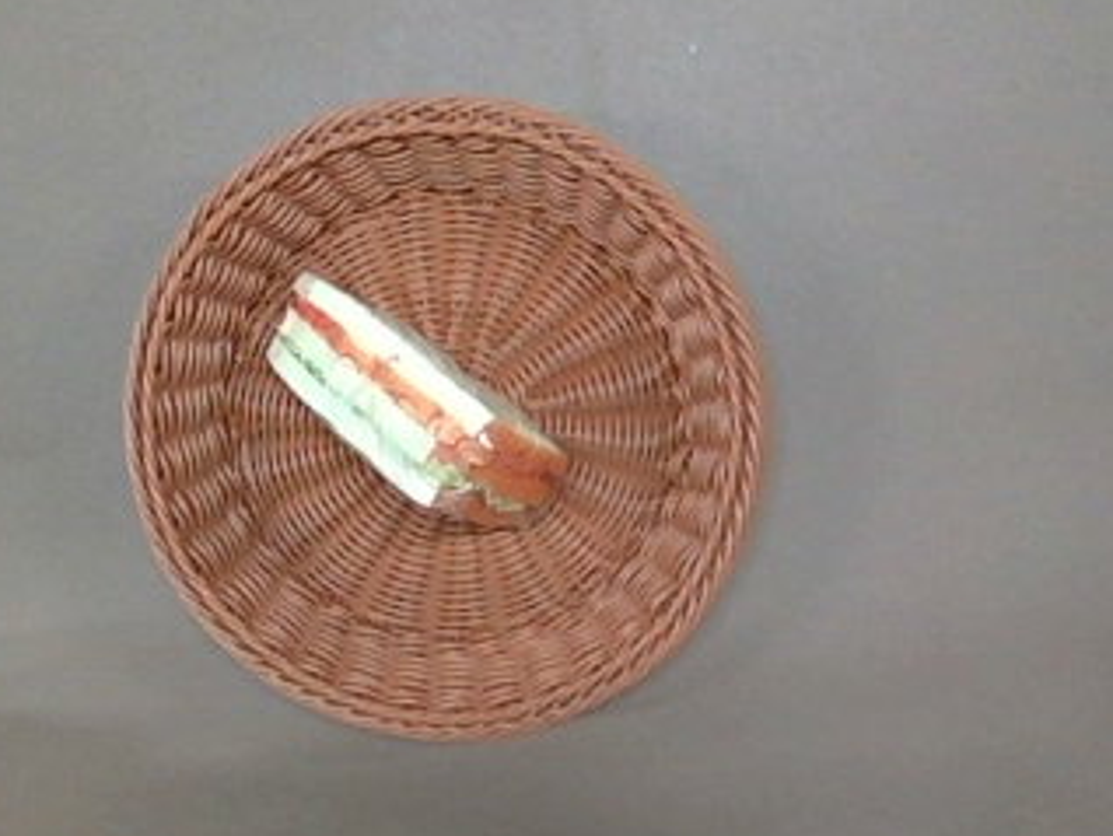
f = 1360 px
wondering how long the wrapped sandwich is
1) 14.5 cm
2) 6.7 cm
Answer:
1
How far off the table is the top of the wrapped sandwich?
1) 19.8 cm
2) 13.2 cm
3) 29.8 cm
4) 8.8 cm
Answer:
2
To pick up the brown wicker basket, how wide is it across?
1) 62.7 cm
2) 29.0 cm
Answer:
2
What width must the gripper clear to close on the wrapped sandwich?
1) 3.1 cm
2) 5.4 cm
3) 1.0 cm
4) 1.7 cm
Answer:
2
